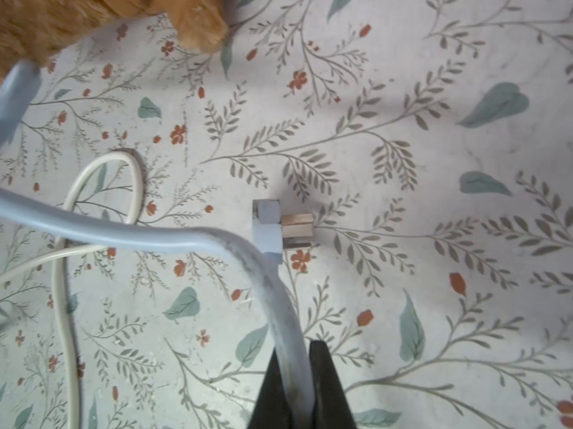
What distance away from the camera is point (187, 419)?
19.3cm

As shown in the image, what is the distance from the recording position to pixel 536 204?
0.123 metres

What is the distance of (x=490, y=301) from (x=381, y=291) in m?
0.051

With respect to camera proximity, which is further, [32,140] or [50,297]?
[32,140]

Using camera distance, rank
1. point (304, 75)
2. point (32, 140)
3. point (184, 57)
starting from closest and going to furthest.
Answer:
point (304, 75)
point (184, 57)
point (32, 140)

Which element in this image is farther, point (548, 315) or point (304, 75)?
point (304, 75)

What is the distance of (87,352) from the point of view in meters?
0.242

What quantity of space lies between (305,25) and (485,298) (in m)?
0.194

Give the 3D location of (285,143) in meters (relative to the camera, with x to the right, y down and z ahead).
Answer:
(0.000, -0.046, 0.185)

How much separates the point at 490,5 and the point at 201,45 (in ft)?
0.623

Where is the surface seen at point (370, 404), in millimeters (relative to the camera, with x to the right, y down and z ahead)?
(45, 94, 145)

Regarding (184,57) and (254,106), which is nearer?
(254,106)

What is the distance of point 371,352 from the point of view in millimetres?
148

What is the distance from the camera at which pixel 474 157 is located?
5.35 inches

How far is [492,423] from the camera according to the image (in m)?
0.123

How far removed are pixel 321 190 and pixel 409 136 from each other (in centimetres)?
5.9

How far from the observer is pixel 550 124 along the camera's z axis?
4.86 inches

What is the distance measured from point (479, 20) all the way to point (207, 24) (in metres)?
0.176

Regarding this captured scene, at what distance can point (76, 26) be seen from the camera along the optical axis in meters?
0.225

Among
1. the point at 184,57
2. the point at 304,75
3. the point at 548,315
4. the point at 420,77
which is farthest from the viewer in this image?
the point at 184,57

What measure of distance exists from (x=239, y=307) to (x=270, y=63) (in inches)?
6.44

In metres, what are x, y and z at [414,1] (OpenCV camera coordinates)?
(0.079, -0.122, 0.157)

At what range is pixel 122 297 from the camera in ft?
0.764
